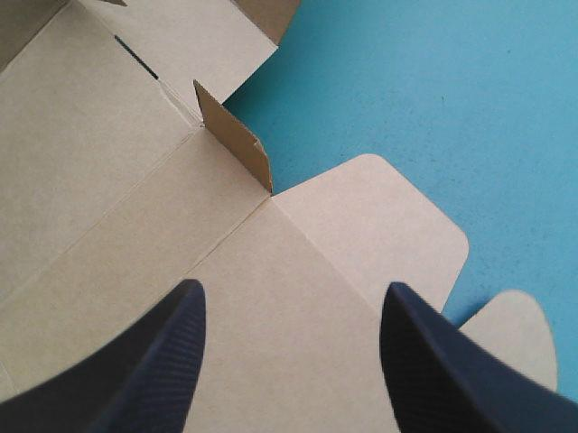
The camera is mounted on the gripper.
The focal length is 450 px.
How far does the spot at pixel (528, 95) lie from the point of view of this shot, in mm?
445 mm

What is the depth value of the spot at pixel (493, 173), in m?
0.421 m

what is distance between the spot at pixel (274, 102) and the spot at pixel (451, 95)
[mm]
179 mm

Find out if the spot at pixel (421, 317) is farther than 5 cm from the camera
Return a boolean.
true

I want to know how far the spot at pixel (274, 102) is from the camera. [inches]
18.3 in

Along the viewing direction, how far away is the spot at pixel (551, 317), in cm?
37.5 cm

